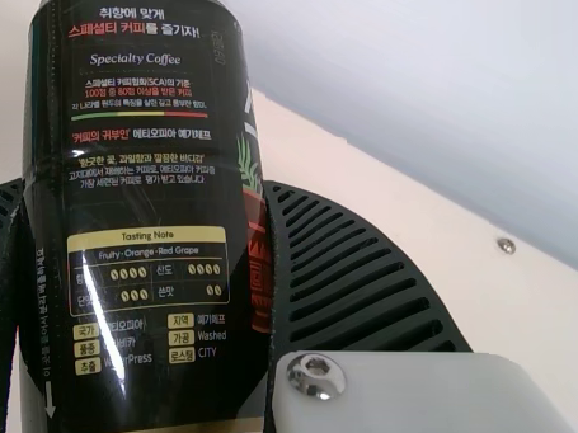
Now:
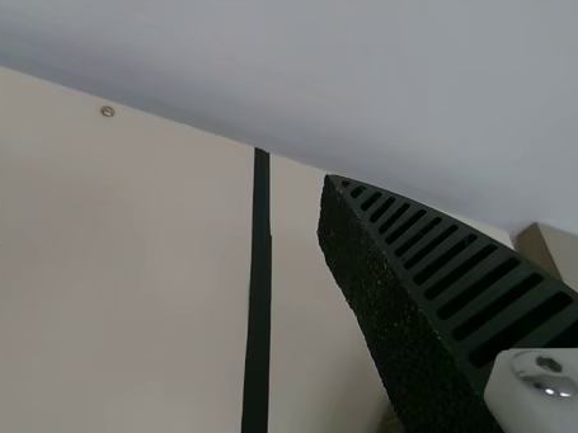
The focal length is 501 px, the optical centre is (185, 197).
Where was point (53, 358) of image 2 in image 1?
out of view
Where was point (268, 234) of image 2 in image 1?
out of view
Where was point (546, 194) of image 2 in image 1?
out of view
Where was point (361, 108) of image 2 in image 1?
out of view
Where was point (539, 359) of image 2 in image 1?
on the gripper
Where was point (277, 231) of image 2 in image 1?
out of view
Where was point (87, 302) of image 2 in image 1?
out of view
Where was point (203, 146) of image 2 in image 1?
out of view
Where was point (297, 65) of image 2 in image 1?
out of view
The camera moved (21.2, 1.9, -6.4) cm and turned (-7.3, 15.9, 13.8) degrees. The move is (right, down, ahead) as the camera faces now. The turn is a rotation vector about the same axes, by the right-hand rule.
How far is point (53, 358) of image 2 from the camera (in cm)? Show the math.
In image 1: out of view, so can't triangulate
Depth by eye ~ 33.6 cm
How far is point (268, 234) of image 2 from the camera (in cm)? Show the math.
In image 1: out of view, so can't triangulate
Depth by eye ~ 47.0 cm
